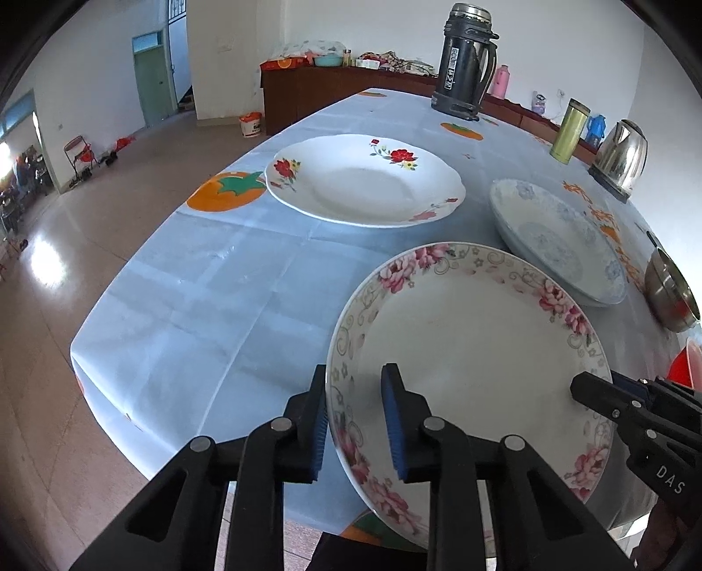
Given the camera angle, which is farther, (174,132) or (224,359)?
(174,132)

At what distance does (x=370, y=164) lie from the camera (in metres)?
0.27

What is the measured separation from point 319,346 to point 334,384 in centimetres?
4.3

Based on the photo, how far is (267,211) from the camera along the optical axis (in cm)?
21.7

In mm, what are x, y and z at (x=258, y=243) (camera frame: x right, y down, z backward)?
(-72, -45, -193)

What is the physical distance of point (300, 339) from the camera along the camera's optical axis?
0.486 feet

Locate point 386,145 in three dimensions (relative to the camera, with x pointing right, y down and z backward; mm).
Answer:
(37, -176, -265)

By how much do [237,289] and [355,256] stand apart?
8.4 cm

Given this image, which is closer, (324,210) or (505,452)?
(505,452)

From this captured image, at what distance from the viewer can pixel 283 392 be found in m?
0.13

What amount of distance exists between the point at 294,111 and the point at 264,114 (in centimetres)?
57.0

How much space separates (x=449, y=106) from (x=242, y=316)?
67.1cm

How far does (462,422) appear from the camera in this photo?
0.402 feet

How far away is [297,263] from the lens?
0.596ft

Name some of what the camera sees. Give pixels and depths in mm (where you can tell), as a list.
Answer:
- kettle (621, 153)
- pink-flowered plate (474, 351): 145 mm
- red-flowered plate (364, 179): 251 mm
- black thermos (465, 61)
- green bottle (566, 131)

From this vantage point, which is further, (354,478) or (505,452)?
(354,478)

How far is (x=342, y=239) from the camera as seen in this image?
19.9 cm

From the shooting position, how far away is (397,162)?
0.854 ft
